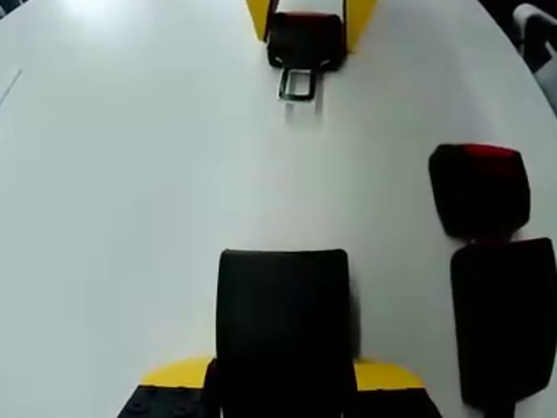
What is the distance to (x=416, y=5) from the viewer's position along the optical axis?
23.7 cm

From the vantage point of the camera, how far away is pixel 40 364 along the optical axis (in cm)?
12.7

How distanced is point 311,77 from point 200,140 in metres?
0.081

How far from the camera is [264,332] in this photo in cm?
10.2

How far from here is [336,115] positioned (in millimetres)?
180

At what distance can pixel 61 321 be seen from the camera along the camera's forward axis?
13.9 centimetres

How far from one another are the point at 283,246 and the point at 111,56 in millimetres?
243

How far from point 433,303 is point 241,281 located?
93mm

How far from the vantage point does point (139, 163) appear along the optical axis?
177 millimetres

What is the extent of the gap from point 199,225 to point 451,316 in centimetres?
13.6

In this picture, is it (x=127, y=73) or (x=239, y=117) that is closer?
(x=239, y=117)

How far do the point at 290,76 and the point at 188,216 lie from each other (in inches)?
4.41

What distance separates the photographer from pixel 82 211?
167 mm

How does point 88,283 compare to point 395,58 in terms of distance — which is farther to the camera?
point 395,58

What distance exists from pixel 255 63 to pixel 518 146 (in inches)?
7.73

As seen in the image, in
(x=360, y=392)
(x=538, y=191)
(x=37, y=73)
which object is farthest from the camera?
(x=37, y=73)

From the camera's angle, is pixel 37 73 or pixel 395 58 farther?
pixel 37 73

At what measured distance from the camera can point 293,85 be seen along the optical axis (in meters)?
0.189

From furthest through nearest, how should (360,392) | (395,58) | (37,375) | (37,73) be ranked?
(37,73) → (395,58) → (37,375) → (360,392)

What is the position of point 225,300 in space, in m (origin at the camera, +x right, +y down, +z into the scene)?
(-0.019, 0.033, 0.107)

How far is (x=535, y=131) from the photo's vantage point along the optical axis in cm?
16.7

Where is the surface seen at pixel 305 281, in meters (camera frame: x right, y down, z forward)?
(0.010, 0.026, 0.107)

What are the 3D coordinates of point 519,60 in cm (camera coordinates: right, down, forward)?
(22.9, -14.2, 20.2)
